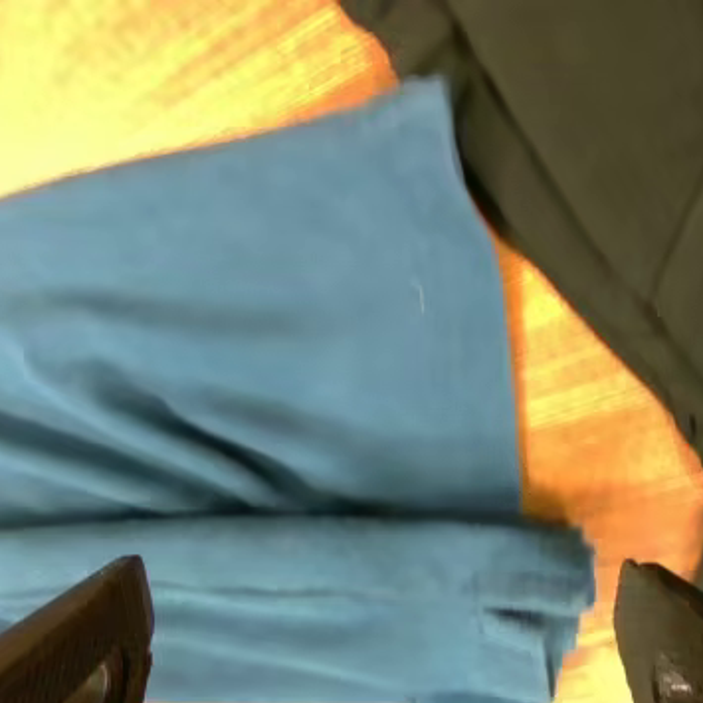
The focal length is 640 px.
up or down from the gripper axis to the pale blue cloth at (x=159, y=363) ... Down.
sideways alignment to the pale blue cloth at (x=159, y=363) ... 10.9 cm left.
